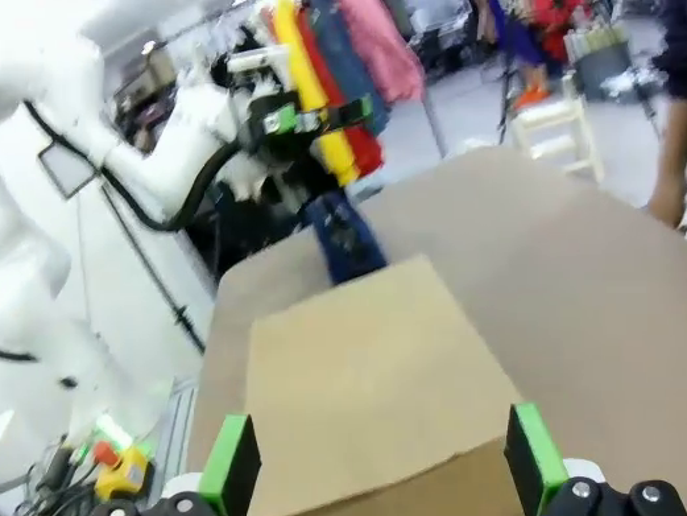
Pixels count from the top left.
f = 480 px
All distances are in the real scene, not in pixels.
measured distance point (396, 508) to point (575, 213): 452mm
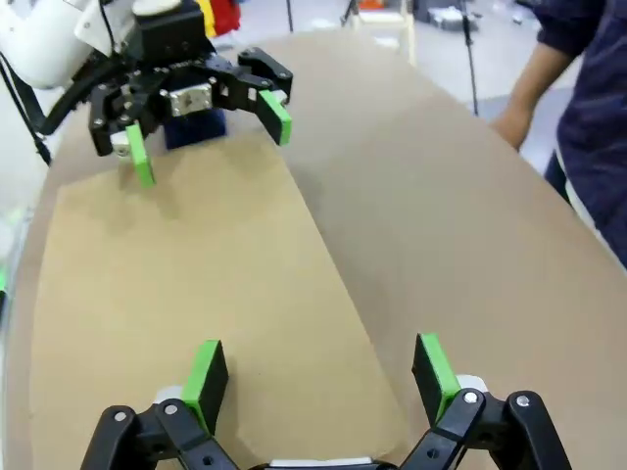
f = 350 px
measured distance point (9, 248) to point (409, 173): 713mm
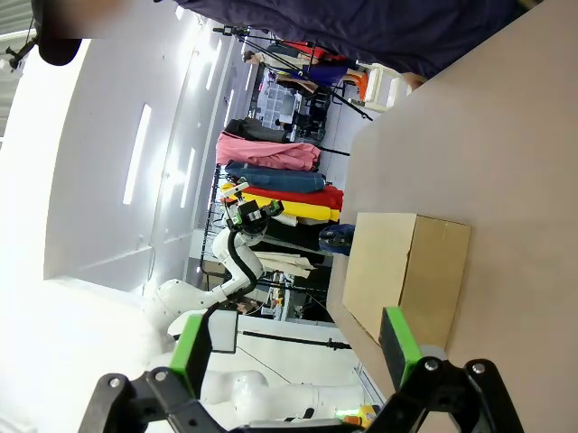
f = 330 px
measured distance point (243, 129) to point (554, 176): 2100mm
